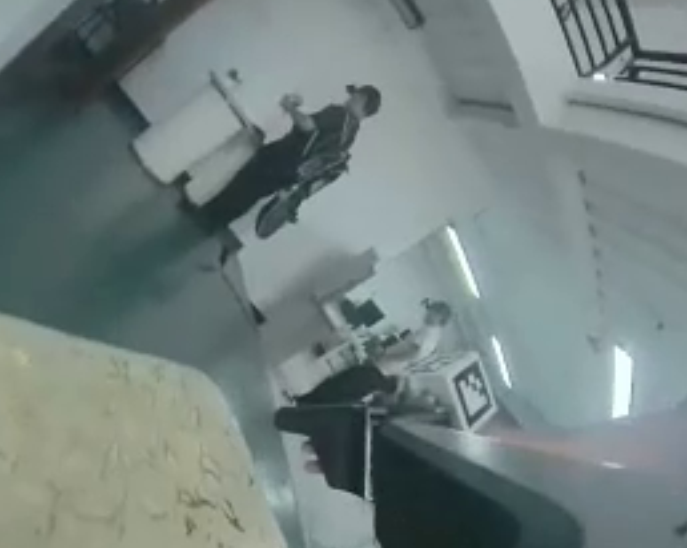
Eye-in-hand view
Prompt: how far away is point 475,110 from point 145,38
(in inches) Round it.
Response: 130

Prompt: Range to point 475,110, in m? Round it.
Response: 4.11

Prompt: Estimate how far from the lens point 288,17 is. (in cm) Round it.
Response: 326

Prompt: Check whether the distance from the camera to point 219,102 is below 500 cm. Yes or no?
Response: yes

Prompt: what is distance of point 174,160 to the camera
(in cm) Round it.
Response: 269

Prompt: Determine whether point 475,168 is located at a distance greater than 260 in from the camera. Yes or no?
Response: no

